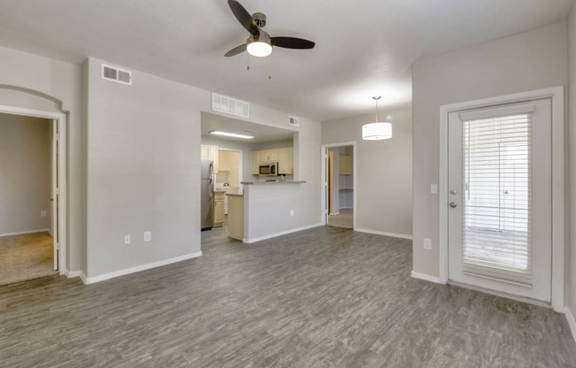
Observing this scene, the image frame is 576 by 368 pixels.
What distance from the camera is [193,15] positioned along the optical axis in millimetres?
2330

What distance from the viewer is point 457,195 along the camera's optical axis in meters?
2.99

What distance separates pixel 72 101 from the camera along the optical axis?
10.7 feet

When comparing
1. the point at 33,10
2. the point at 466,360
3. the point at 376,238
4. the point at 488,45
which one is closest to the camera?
the point at 466,360

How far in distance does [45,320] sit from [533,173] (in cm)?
477

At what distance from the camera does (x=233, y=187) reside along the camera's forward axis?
8.68 metres

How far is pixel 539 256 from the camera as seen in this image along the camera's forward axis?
8.31 ft

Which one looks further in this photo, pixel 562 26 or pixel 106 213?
pixel 106 213

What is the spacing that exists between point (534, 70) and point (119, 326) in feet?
14.9

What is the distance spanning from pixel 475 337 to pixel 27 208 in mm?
8281

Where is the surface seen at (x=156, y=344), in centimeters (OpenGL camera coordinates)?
(-100, -122, -196)

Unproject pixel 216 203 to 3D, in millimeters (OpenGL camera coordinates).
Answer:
(-1862, -497, -6742)

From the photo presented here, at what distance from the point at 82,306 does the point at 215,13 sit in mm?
3074

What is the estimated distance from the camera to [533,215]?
2.55 m

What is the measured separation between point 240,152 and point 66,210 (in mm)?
5220

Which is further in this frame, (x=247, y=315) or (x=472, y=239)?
(x=472, y=239)

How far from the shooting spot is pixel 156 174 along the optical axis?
145 inches

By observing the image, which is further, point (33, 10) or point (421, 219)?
point (421, 219)

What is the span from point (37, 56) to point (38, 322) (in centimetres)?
291

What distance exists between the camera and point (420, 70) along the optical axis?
10.5 feet

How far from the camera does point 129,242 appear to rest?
3.44 m

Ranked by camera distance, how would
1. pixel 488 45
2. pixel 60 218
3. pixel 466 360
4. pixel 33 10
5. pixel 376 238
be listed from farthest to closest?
1. pixel 376 238
2. pixel 60 218
3. pixel 488 45
4. pixel 33 10
5. pixel 466 360

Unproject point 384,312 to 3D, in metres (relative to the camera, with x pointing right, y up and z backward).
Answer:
(0.91, -1.21, -2.43)
